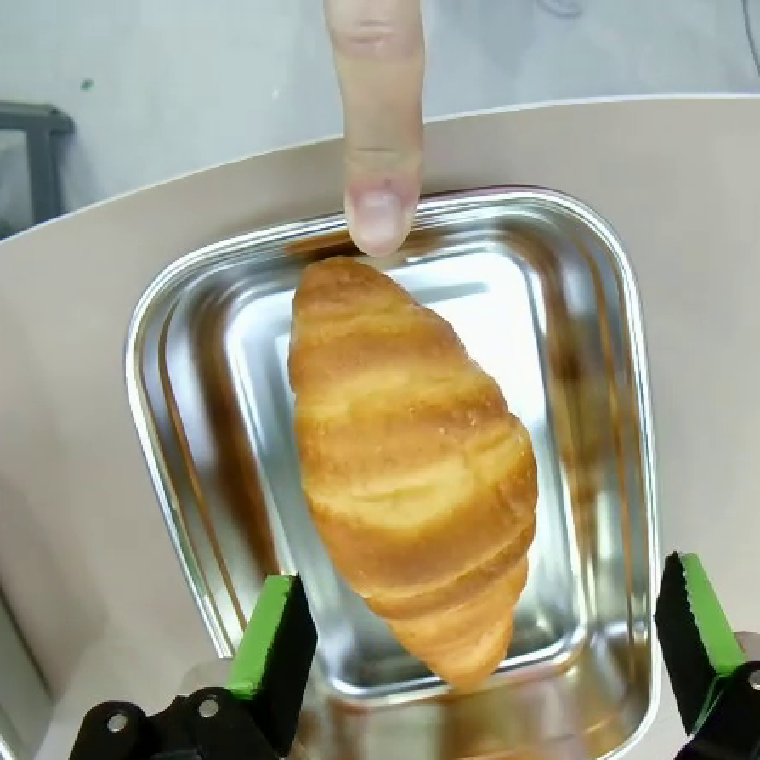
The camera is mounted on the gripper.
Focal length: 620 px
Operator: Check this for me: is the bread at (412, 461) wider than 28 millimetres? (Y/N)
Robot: Y
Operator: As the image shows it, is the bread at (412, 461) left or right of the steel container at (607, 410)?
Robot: Left
